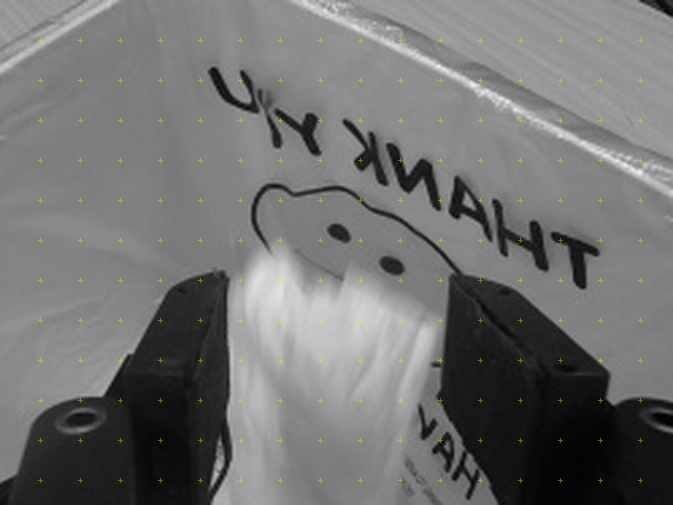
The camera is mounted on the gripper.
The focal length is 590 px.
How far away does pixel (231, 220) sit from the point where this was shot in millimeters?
217 millimeters.
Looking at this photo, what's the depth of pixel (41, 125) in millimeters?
137 millimeters.
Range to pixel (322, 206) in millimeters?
188 millimeters.
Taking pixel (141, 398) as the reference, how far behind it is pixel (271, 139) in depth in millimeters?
108 millimeters.
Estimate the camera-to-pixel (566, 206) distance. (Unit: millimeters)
132 millimeters.
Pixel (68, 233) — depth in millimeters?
164 millimeters.
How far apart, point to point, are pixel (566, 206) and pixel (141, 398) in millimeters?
100 millimeters.
